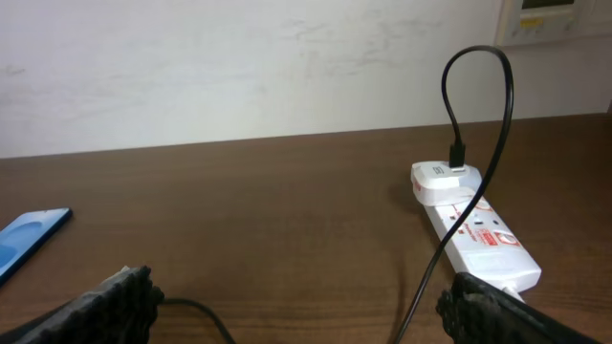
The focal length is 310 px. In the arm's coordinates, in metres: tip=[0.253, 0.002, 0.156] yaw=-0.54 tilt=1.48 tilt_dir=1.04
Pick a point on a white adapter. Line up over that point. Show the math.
White adapter: pixel (488, 253)
Going straight down, the gripper lands: below the image
Offset right in the image ≈ 0.155 m
Offset up in the image ≈ 0.143 m
Image right, in the arm's axes = (cos(yaw), sin(yaw)) = (cos(-0.54), sin(-0.54)) = (0.858, -0.514)
Image up, in the arm's axes = (-sin(yaw), cos(yaw)) = (0.514, 0.858)
Move = offset right · image right + offset up · image up = 0.155 · (0.858, -0.514) + 0.143 · (0.514, 0.858) = (0.206, 0.043) m
Goal = tip + move = (0.253, 0.002) + (0.206, 0.043) = (0.459, 0.045) m
Length of the move = √(0.206² + 0.043²) = 0.210 m
Lined up before the move (within 0.02 m)? 0.210 ≥ 0.02, so no
